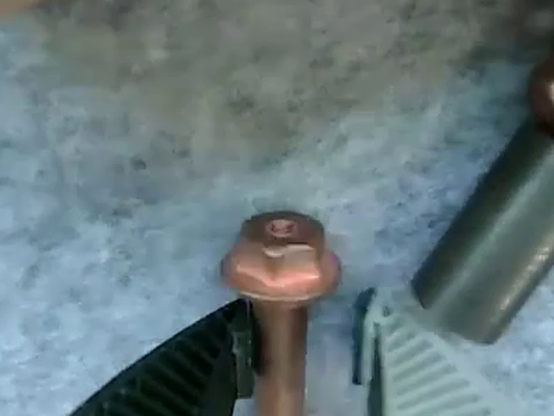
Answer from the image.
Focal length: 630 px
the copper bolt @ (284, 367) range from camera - 11.0 cm
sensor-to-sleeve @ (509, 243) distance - 9.2 cm
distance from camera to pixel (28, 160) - 10.2 cm
